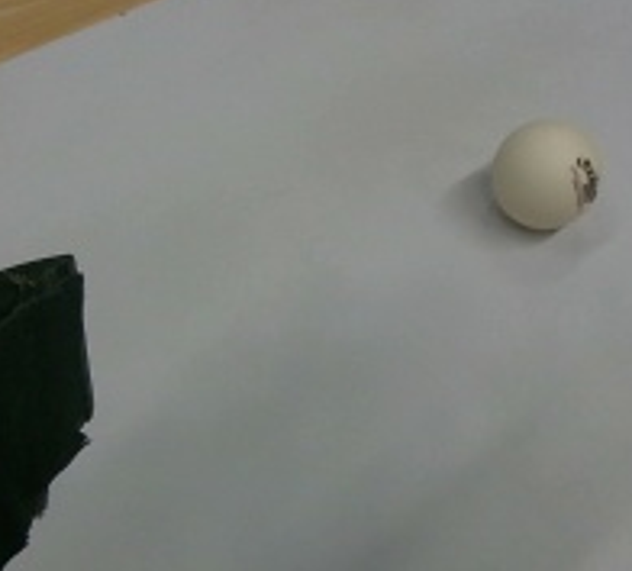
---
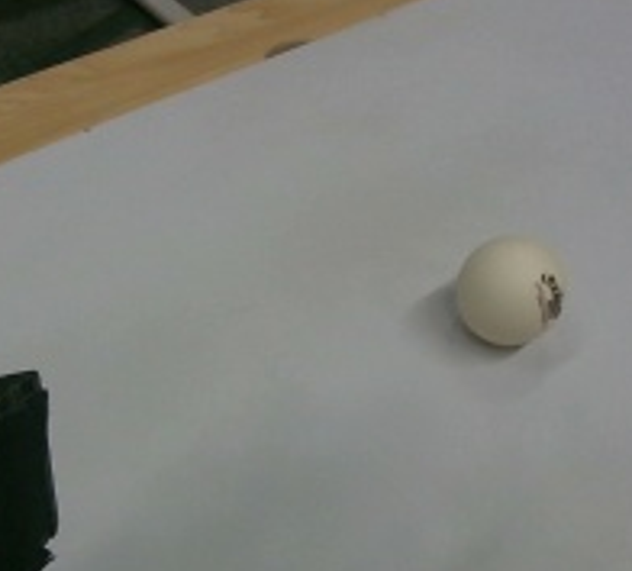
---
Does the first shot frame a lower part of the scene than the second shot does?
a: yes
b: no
a
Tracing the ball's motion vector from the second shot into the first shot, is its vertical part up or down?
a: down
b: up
b
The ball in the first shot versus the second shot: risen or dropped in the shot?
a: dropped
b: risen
b
